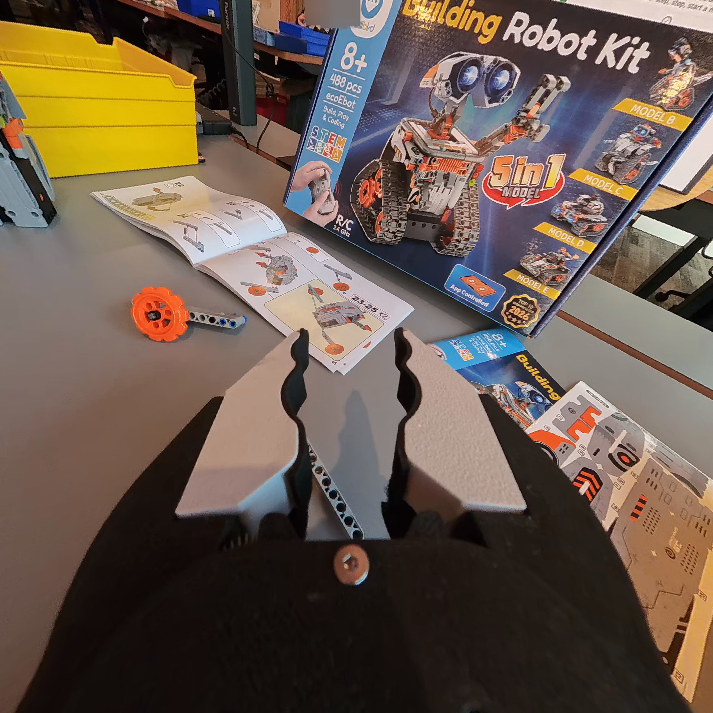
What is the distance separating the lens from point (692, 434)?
271mm

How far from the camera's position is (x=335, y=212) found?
338mm

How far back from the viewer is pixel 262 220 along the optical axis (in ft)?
1.14

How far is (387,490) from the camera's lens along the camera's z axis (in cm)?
18.4

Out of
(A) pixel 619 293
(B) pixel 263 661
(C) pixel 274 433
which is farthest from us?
(A) pixel 619 293

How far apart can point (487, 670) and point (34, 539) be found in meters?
0.20

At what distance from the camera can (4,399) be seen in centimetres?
17.7

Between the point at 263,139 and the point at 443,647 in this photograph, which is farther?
the point at 263,139

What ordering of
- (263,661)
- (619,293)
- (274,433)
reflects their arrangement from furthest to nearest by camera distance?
(619,293), (274,433), (263,661)

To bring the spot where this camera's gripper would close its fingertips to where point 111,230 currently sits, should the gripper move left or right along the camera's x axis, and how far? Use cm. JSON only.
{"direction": "left", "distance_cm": 24.8}

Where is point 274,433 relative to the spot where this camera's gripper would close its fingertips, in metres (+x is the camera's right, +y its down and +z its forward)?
(-0.020, 0.034, -0.073)

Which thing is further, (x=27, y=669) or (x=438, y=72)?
(x=438, y=72)

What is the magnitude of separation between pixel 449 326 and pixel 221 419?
0.868 feet

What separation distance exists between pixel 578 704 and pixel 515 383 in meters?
0.26

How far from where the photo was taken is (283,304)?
0.903 ft

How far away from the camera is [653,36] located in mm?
205

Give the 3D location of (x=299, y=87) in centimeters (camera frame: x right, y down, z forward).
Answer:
(-40.0, -187.3, 208.6)

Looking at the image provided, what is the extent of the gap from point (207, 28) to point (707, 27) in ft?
8.78

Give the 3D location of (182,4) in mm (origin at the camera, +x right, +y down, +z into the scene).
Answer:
(-1132, -2284, 1942)

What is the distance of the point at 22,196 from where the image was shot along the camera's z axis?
265 millimetres

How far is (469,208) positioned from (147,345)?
0.964ft

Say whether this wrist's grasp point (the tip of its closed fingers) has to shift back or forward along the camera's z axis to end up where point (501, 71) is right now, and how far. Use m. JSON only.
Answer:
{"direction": "forward", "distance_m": 0.092}

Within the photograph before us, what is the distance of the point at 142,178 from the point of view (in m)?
0.39

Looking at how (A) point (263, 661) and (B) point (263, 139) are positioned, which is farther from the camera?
(B) point (263, 139)

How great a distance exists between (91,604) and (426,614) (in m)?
0.05

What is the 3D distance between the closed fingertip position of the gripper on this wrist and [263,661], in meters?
0.13

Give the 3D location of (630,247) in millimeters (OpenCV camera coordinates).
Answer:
(2593, -1032, 2832)
